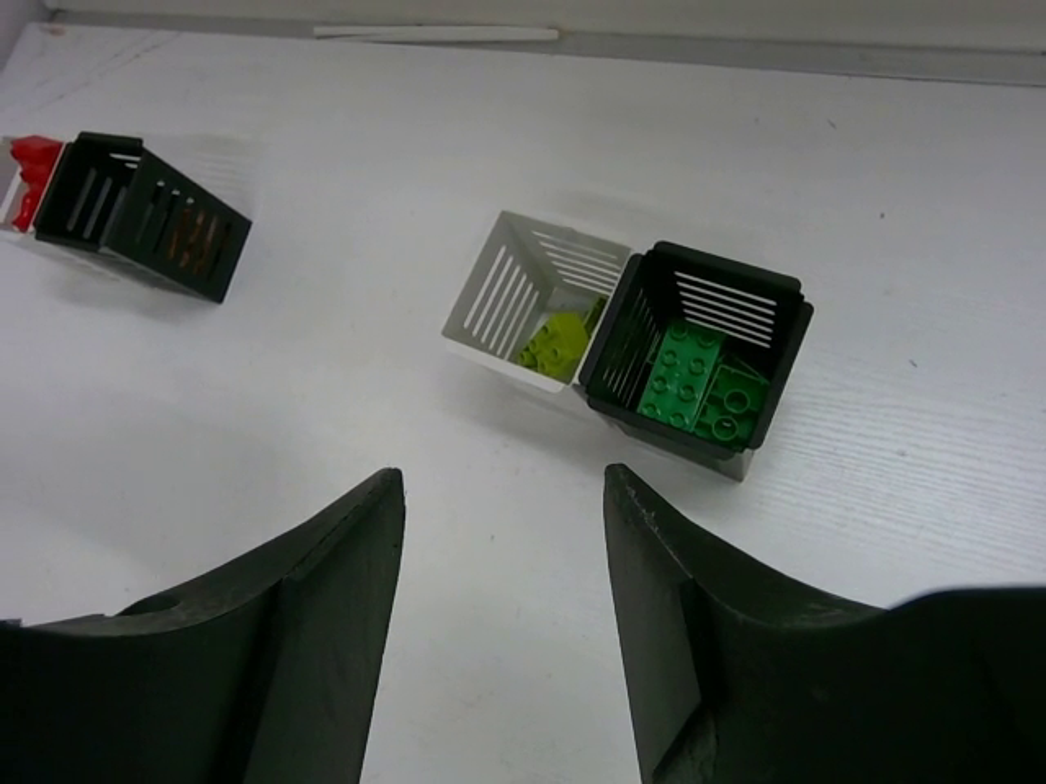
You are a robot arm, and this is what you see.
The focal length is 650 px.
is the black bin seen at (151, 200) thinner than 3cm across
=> no
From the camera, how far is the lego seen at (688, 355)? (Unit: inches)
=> Depth: 14.0in.
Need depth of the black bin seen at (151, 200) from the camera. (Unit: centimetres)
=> Estimated at 44.5cm.
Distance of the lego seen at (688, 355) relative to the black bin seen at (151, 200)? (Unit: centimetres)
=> ~37.9cm
